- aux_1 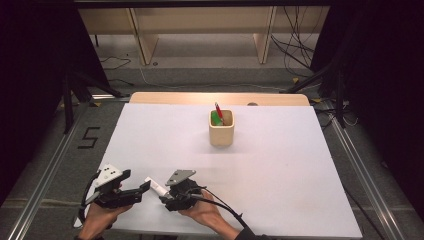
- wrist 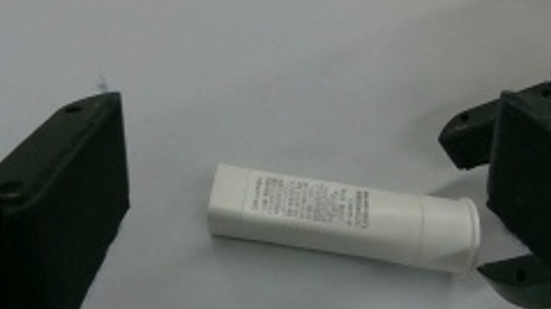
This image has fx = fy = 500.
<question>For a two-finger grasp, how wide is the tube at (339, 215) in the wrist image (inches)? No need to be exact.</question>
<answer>1 in.</answer>
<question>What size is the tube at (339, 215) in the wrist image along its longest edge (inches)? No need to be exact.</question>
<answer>3 in.</answer>
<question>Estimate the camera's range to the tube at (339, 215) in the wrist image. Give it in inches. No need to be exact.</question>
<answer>6 in.</answer>
